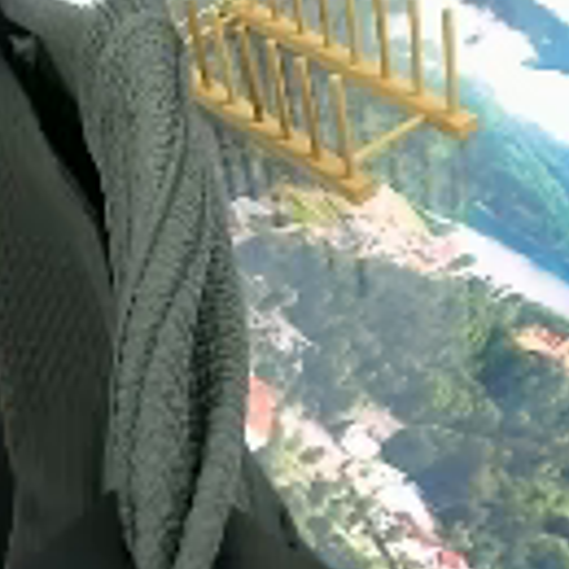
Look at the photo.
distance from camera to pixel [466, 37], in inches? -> 37
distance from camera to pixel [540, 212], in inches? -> 29
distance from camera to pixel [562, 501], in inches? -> 22
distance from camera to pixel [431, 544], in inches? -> 22
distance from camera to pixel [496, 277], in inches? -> 28
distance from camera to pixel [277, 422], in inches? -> 25
